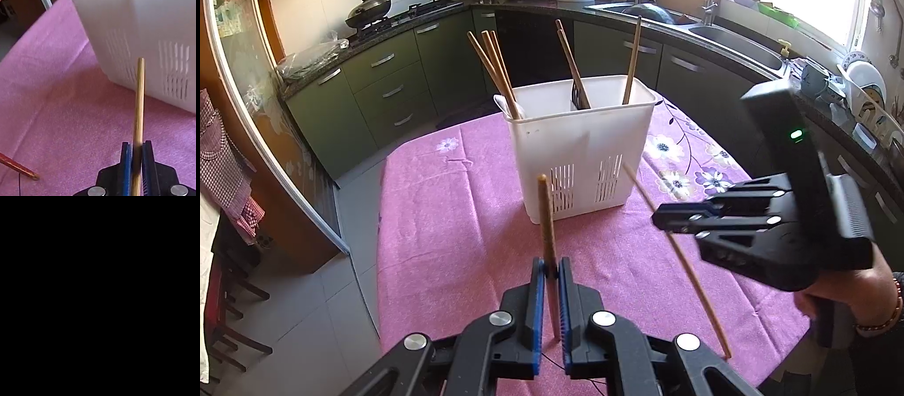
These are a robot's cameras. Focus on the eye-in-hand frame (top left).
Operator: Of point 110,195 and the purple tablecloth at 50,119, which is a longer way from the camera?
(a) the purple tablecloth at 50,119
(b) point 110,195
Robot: (a)
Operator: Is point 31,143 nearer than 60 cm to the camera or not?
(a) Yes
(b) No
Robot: (a)
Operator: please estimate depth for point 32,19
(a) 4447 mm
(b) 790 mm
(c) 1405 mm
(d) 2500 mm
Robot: (c)
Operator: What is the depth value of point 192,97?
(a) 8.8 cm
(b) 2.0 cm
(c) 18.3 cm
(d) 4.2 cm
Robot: (c)
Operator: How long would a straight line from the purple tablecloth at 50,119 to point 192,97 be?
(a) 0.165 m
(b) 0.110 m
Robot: (a)
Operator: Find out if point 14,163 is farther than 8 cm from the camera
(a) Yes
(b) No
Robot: (a)
